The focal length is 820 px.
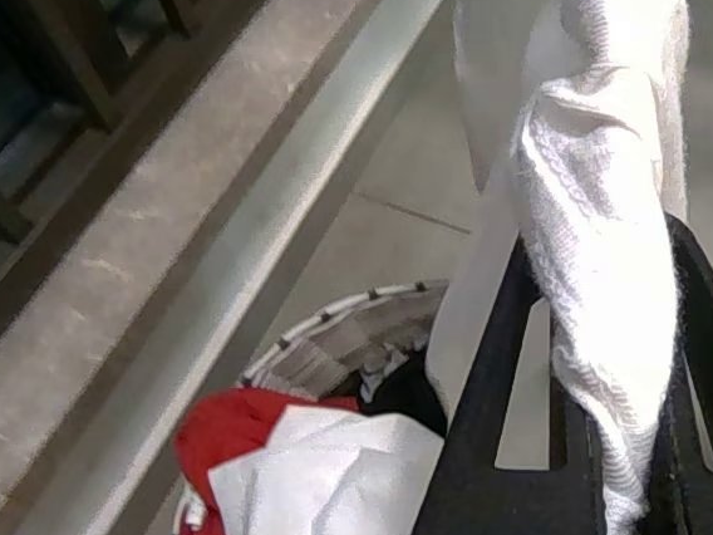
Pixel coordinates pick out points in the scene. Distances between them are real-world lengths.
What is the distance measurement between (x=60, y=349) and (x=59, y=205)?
0.12 metres

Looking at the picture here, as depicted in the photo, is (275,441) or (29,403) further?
(29,403)

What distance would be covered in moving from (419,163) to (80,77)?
50.9 centimetres

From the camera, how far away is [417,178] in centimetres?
113.0

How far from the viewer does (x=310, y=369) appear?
2.291 feet

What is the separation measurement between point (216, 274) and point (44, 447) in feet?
0.87

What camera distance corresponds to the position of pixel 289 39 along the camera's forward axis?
0.90m

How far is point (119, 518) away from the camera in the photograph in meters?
0.90

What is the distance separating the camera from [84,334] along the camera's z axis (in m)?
0.76

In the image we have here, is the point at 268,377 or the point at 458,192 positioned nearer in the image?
the point at 268,377

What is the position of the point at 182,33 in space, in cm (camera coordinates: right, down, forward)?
(-16.2, -22.7, 84.1)

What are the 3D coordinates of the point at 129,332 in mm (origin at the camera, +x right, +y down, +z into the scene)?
(-189, 56, 763)

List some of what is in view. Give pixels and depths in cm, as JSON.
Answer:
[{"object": "red cloth", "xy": [229, 441], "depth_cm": 57.8}]

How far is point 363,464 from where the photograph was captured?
53.4 cm

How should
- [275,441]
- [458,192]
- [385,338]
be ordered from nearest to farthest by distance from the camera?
1. [275,441]
2. [385,338]
3. [458,192]

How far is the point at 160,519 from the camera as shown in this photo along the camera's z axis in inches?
37.87

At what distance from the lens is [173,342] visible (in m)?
0.90

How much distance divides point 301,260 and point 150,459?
0.30 meters
